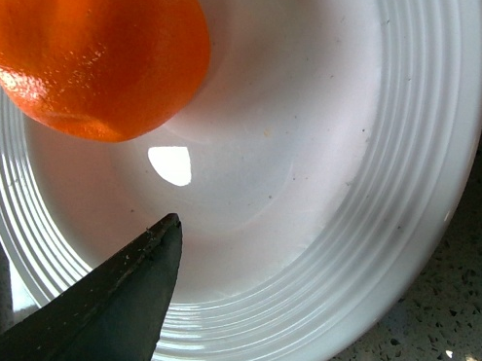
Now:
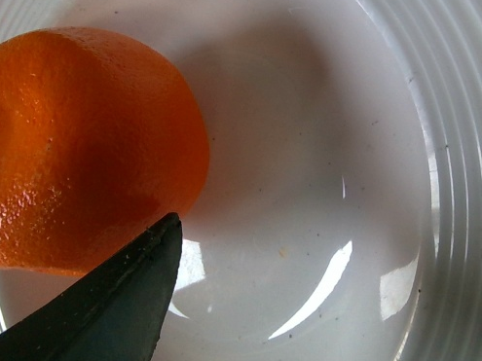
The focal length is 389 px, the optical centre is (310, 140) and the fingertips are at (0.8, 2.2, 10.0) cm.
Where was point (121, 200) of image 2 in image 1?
[142, 64]
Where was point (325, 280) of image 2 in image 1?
[299, 151]
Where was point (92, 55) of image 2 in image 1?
out of view
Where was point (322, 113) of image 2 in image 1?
[303, 18]
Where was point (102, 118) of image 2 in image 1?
out of view
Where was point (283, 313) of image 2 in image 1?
[265, 180]
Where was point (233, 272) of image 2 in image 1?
[226, 151]
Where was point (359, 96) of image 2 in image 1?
[332, 1]
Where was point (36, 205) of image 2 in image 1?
[78, 59]
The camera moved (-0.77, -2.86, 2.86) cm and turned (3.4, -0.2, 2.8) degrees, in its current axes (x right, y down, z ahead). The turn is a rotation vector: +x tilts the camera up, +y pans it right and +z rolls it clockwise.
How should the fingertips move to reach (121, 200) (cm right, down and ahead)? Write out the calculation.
Same point in image 1: (142, 64)
Lens distortion: small
Corrected for the turn = (142, 64) rotated by (-3.4, 0.2, -2.8) degrees = (142, 96)
Parallax in y = 96 - 200 = -104 px
Pixels from centre = 96 - 140 = -44 px
Depth = (focal length * move down - pixels from centre * move ahead) / parallax = (389 * (-2.86) - (-44) * 2.86) / (-104) = (-1112.54 - (-125.84)) / (-104) = -986.7 / (-104) = 9.5 cm
Right of the camera = (x - centre x) * depth / focal length = (121 - 310) * 9.5 / 389 = -4.6 cm
Down from the camera = (y - centre y) * depth / focal length = (200 - 140) * 9.5 / 389 = 1.5 cm
Offset = (right, down, depth) - fingertips = (-4.6, 1.5, 9.5) - (0.8, 2.2, 10.0) = (-5.4, -0.7, -0.5) cm
Between the fingers? no
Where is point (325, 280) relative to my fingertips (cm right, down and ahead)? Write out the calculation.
Same point in image 1: (299, 151)
Lens distortion: small
Corrected for the turn = (299, 151) rotated by (-3.4, 0.2, -2.8) degrees = (301, 175)
Parallax in y = 175 - 280 = -105 px
Pixels from centre = 175 - 140 = 35 px
Depth = (focal length * move down - pixels from centre * move ahead) / parallax = (389 * (-2.86) - 35 * 2.86) / (-105) = (-1112.54 - 100.1) / (-105) = -1212.64 / (-105) = 11.5 cm
Right of the camera = (x - centre x) * depth / focal length = (325 - 310) * 11.5 / 389 = 0.4 cm
Down from the camera = (y - centre y) * depth / focal length = (280 - 140) * 11.5 / 389 = 4.1 cm
Offset = (right, down, depth) - fingertips = (0.4, 4.1, 11.5) - (0.8, 2.2, 10.0) = (-0.4, 1.9, 1.5) cm
Between the fingers? no
